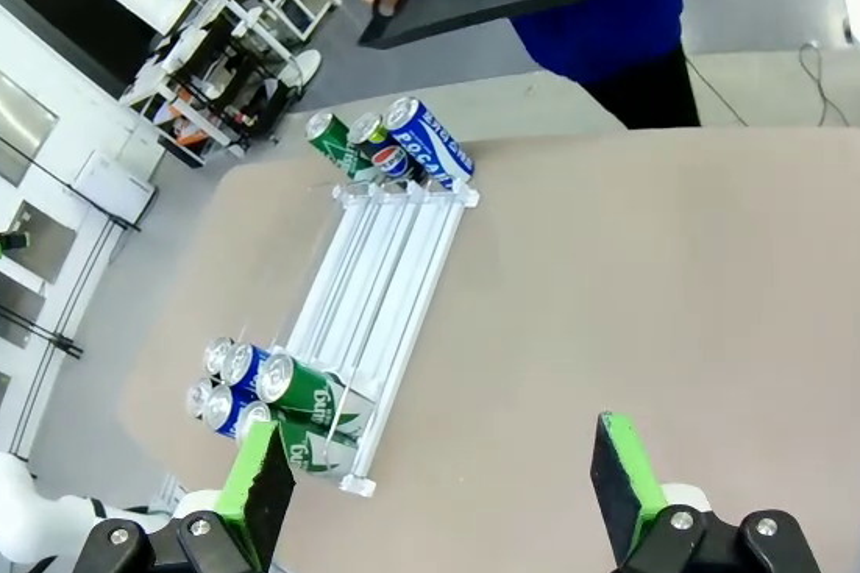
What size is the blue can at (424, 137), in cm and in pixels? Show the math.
Physical size ≈ 13.2 cm
Opposite edges: (392, 104), (465, 180)
Size in the image = √((465 − 392)² + (180 − 104)²) = 105 px
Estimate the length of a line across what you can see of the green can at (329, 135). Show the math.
Physical size ≈ 10.8 cm
Opposite edges: (311, 117), (364, 170)
Size in the image = √((364 − 311)² + (170 − 117)²) = 75 px
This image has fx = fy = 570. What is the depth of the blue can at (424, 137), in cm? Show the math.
Distance from the camera = focal length × physical size / size in the image = 570 × 13.2 / 105 = 71.7 cm
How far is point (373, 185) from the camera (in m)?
0.793
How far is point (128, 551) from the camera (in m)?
0.078
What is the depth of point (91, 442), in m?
2.775
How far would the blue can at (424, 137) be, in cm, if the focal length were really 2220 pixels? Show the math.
Distance from the camera = focal length × physical size / size in the image = 2220 × 13.2 / 105 = 279.1 cm
